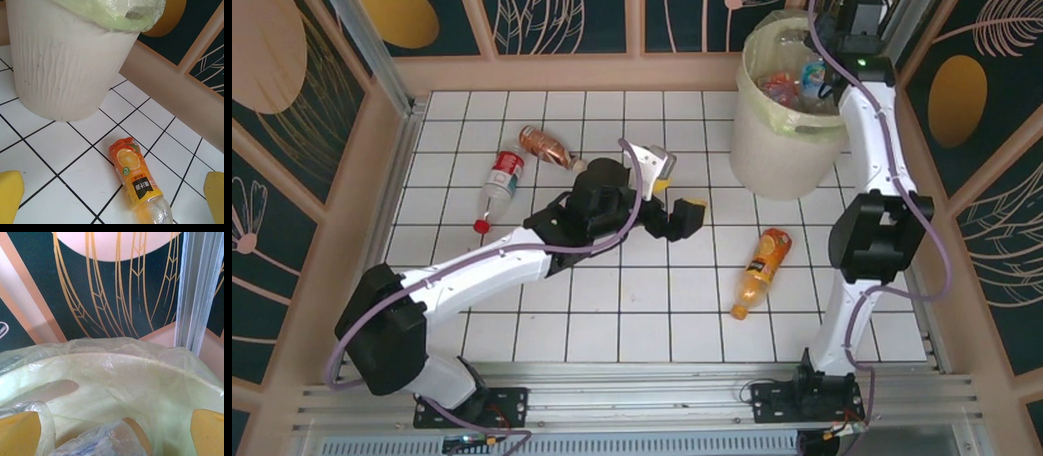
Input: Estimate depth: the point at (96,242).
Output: I'd estimate 0.230 m.
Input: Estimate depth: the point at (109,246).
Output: I'd estimate 0.240 m.
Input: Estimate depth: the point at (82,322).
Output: I'd estimate 0.300 m.
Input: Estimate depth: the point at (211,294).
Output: I'd estimate 0.322 m.
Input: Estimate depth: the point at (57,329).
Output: I'd estimate 0.288 m.
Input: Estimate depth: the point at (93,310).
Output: I'd estimate 0.293 m.
